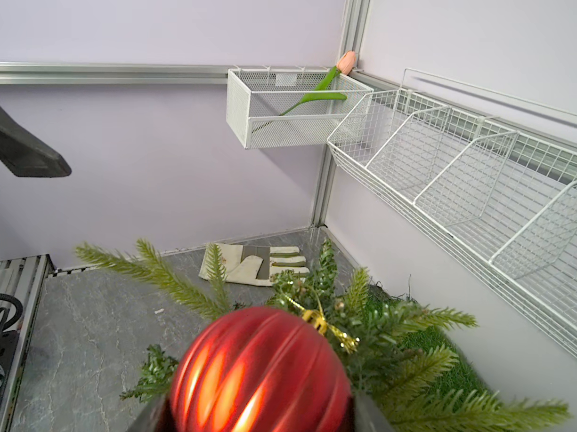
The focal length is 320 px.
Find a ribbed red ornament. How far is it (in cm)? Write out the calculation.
Pixel: (260, 389)
Edge pixels: (174, 420), (349, 414)
Apparent size = √((349 - 174)² + (420 - 414)²) = 175 px
True size ≈ 4.5 cm
Distance from the camera = focal length × true size / apparent size = 320 × 4.5 / 175 = 8.2 cm
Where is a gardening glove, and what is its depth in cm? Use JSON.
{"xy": [241, 258], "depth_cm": 78.3}
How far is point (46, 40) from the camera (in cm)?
54.6
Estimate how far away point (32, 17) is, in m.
0.526
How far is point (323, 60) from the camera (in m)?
0.730
